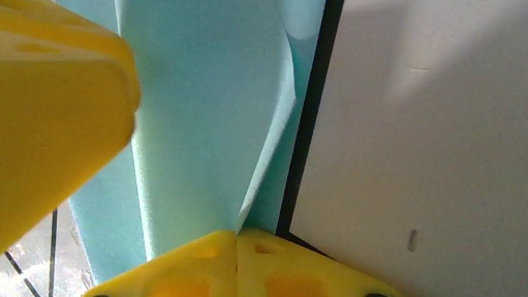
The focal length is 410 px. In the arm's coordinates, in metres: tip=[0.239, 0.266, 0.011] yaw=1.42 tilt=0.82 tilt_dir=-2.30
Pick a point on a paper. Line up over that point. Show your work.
Paper: at (207, 55)
Where the gripper would land: (243, 247)
Offset right in the picture ≈ -0.004 m
Offset up in the picture ≈ 0.045 m
Picture right, in the arm's axes = (cos(yaw), sin(yaw)) = (cos(1.42), sin(1.42)) = (0.150, 0.989)
Picture up, in the arm's axes = (-sin(yaw), cos(yaw)) = (-0.989, 0.150)
Move = offset right × picture right + offset up × picture up = -0.004 × (0.150, 0.989) + 0.045 × (-0.989, 0.150) = (-0.045, 0.003) m
Target = tip + move = (0.239, 0.266) + (-0.045, 0.003) = (0.194, 0.269) m
Length of the move = √((-0.045)² + 0.003²) = 0.045 m
Lined up before the move (within 0.02 m)? 0.045 ≥ 0.02, so no
